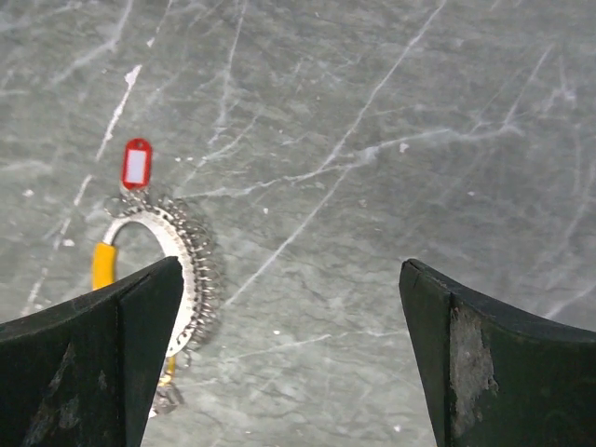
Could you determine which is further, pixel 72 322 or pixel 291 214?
pixel 291 214

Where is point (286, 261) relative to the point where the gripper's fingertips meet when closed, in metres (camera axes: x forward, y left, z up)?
(0.178, 0.013, -0.019)

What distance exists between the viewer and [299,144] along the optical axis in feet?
1.111

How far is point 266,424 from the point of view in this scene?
0.313 meters

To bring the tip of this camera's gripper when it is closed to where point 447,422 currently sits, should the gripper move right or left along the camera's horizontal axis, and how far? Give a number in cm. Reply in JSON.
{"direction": "right", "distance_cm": 4.3}

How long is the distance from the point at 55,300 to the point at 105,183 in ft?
0.363

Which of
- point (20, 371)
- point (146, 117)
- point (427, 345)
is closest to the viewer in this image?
point (20, 371)

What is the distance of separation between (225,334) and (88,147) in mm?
211

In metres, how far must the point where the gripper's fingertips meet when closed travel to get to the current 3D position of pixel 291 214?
0.184

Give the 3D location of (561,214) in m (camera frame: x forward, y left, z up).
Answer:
(0.340, -0.241, 0.006)

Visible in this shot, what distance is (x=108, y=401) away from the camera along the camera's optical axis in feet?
0.300

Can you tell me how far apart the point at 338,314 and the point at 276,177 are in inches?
5.31

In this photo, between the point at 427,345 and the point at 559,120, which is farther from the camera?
the point at 559,120

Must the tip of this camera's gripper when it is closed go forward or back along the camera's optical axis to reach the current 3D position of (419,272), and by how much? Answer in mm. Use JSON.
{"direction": "back", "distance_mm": 28}

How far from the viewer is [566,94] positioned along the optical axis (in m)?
0.352

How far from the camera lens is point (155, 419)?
1.020 ft

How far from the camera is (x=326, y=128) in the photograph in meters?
0.341

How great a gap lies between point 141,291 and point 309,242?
0.738 feet

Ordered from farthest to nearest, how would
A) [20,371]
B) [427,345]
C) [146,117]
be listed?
1. [146,117]
2. [427,345]
3. [20,371]

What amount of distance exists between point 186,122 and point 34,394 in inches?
11.92

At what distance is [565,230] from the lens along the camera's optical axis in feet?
1.113

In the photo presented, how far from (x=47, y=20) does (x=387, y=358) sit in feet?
1.458

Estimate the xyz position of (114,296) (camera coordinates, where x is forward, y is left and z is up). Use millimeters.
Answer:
(103, 54, -21)

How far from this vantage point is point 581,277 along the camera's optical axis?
33.5 cm

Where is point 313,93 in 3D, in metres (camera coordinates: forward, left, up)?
(0.344, -0.008, 0.120)

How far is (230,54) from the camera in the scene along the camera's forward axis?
345 millimetres

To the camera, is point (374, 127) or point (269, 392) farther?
point (374, 127)
